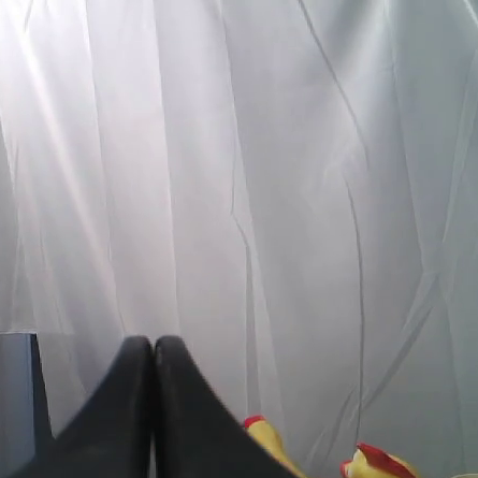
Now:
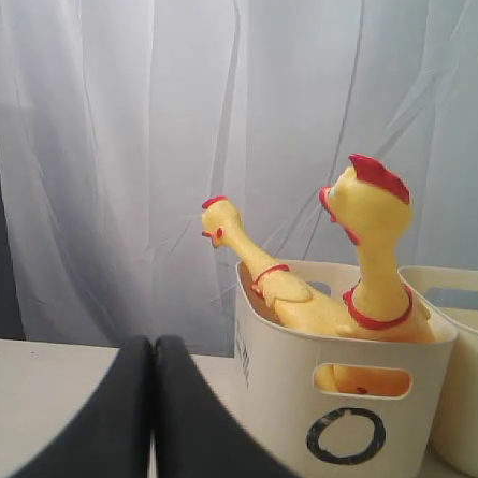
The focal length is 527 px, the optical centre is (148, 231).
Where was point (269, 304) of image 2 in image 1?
out of view
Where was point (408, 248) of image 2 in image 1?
[456, 443]
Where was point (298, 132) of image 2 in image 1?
[320, 338]
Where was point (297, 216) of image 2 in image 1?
[336, 419]
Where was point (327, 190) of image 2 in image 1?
[346, 468]
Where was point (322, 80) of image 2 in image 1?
[333, 289]
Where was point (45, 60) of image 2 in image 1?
[83, 295]
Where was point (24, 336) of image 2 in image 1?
out of view
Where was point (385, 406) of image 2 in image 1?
out of view
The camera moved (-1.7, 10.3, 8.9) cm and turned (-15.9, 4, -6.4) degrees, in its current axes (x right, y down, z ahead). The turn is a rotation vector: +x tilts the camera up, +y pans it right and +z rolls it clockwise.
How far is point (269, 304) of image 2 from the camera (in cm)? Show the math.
Same point in image 1: out of view, so can't triangulate
Estimated depth: about 58.1 cm
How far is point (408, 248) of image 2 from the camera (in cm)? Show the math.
Same point in image 1: (456, 443)
Lens distortion: too large to triangulate
Estimated depth: about 81.6 cm
